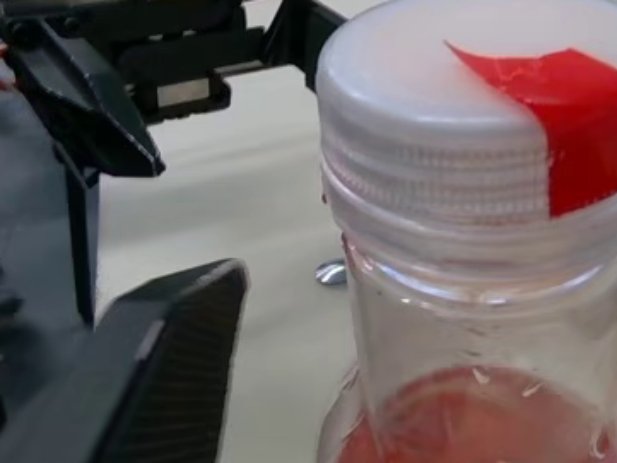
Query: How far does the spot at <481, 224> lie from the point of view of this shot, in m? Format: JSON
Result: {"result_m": 0.061}
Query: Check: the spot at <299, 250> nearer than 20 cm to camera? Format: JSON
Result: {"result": false}
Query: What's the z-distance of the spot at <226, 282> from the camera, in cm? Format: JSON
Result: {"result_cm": 10.0}
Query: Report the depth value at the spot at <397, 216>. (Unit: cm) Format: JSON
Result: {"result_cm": 6.5}
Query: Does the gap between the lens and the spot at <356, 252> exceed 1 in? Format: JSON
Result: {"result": true}
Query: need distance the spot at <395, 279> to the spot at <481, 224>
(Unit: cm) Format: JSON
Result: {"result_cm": 1.3}
